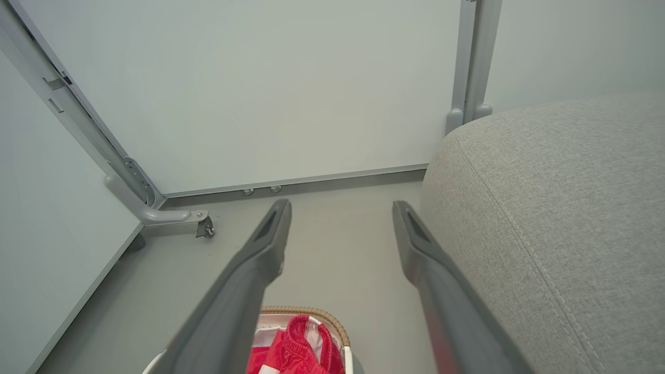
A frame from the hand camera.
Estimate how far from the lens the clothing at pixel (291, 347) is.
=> Its depth is about 32.4 centimeters.
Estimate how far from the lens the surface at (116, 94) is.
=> Its depth is about 61.3 centimeters.
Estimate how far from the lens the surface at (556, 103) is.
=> Its depth is about 35.0 centimeters.
